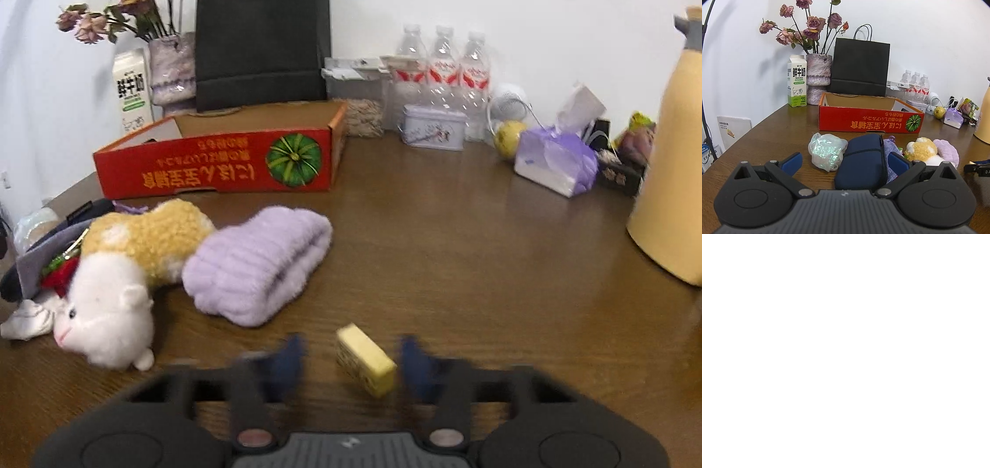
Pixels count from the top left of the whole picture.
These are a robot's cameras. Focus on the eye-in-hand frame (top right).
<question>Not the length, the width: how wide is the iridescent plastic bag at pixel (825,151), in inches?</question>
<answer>roughly 2.4 in</answer>
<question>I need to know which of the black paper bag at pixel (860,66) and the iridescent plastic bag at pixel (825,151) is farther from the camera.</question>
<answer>the black paper bag</answer>
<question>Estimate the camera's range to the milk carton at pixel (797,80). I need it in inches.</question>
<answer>roughly 21.5 in</answer>
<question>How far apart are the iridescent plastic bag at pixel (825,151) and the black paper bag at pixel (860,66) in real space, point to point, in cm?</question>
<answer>roughly 48.2 cm</answer>
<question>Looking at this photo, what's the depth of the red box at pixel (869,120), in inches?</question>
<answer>roughly 14.5 in</answer>
